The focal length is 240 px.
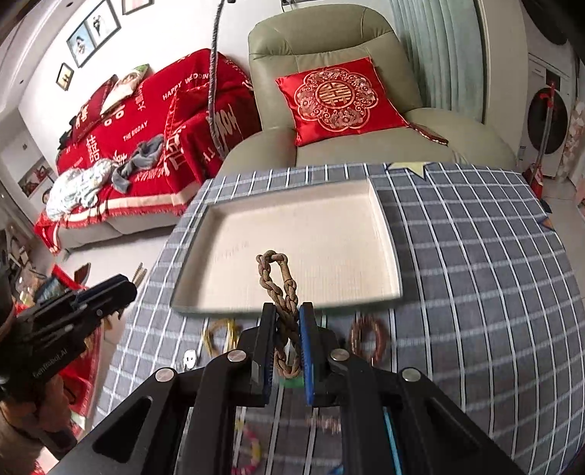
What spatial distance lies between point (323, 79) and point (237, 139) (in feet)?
1.84

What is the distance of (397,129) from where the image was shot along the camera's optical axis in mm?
685

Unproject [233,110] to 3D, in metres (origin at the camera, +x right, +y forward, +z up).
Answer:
(-0.309, 1.099, 0.682)

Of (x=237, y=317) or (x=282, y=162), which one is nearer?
(x=237, y=317)

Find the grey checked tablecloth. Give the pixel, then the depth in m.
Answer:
(464, 258), 0.255 m

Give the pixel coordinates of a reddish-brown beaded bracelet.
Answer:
(369,338)

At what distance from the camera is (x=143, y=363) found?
26.4 cm

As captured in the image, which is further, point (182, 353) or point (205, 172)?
point (205, 172)

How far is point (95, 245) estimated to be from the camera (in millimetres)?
1705

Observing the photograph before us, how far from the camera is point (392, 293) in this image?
0.26m

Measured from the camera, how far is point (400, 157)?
1.904 feet

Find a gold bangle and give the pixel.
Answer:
[219, 335]

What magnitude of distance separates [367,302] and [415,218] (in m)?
0.17

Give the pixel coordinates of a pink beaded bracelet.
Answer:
[250, 457]

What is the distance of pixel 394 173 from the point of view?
0.41 meters

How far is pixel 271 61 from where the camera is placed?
0.87 m

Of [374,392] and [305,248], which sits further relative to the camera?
[305,248]

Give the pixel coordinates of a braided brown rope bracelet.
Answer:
[279,281]

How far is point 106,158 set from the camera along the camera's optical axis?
4.817 ft

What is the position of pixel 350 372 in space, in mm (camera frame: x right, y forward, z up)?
(19, 65, -43)

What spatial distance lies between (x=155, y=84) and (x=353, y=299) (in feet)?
5.74

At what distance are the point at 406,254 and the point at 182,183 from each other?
899 mm
